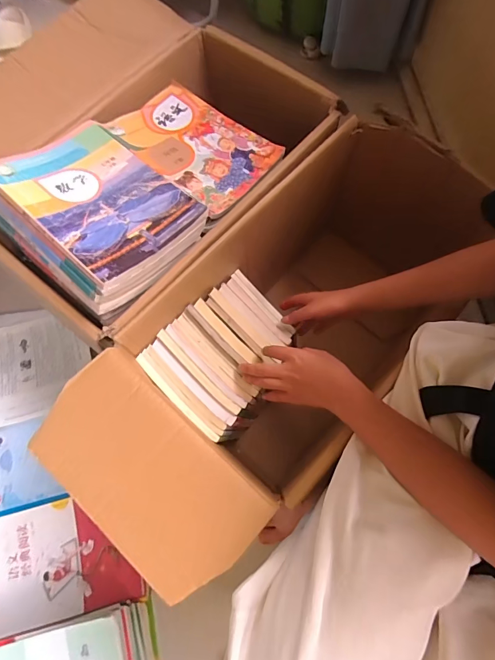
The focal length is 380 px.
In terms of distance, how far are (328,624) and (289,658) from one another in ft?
0.134

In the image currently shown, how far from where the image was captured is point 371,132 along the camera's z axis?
610mm

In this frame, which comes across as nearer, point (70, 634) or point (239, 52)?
point (70, 634)

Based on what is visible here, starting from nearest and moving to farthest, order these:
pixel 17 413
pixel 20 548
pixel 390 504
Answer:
1. pixel 390 504
2. pixel 20 548
3. pixel 17 413

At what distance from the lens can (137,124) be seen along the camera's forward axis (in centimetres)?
67.1

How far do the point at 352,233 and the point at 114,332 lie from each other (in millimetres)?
550

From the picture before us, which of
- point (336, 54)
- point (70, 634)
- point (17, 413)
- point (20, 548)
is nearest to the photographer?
point (70, 634)

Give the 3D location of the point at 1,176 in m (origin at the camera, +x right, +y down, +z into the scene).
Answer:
(-0.330, -0.207, 0.536)

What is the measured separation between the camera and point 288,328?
23.47 inches

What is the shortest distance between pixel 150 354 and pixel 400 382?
346mm

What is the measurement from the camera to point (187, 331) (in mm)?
574

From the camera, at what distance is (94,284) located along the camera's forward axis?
48.3cm

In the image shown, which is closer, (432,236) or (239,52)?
(239,52)

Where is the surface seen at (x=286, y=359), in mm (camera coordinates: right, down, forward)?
(54, 40, 489)

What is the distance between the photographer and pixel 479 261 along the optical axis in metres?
0.407

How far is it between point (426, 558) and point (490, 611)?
0.349 feet

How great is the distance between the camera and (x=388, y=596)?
0.311m

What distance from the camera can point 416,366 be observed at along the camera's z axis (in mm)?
420

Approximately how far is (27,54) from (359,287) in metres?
0.644

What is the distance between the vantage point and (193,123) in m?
0.677

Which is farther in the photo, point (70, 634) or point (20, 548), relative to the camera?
point (20, 548)

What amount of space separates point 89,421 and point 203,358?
17.8cm

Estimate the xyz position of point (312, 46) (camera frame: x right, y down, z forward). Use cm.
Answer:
(18.7, -78.2, 106.0)
